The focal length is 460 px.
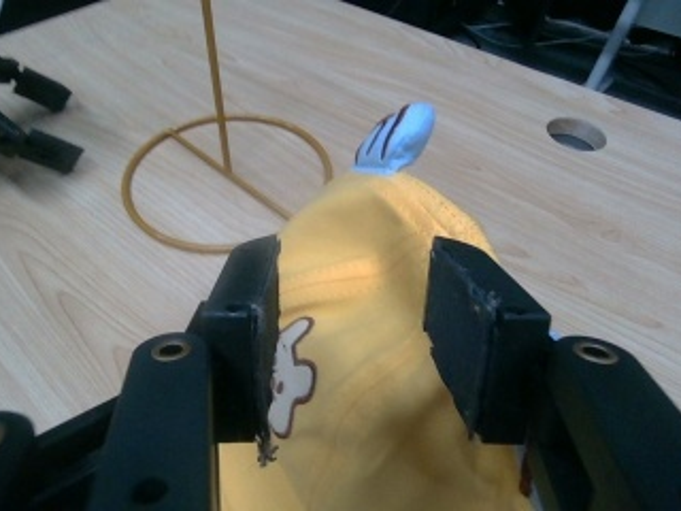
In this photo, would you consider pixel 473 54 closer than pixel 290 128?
No

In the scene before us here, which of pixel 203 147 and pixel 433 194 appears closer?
pixel 433 194

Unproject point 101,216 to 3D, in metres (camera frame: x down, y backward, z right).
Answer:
(-0.028, -0.321, -0.173)

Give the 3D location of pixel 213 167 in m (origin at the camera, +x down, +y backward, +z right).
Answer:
(-0.070, -0.359, -0.100)

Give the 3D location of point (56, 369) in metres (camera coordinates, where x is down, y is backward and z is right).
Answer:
(0.063, -0.244, -0.157)

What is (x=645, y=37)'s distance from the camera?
172.5cm

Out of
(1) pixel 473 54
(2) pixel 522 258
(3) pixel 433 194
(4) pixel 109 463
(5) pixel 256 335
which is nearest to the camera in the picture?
(4) pixel 109 463

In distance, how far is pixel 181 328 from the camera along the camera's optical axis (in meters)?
0.267

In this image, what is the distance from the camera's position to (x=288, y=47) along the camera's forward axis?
19.61 inches

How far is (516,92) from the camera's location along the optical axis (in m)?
0.461

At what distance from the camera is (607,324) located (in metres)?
0.292

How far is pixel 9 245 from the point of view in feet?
0.976

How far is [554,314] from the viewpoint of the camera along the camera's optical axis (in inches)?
11.59

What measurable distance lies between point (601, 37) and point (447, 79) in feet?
5.904

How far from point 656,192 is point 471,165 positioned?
142 millimetres

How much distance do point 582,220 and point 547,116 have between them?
0.135 metres

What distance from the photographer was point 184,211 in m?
0.329

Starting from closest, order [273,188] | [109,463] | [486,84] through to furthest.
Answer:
[109,463], [273,188], [486,84]

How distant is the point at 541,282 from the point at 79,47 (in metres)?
0.506

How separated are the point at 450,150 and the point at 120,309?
11.17 inches

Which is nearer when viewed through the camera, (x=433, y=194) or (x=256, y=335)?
(x=256, y=335)

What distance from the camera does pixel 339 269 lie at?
0.173 m

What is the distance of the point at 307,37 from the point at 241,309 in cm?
51.0
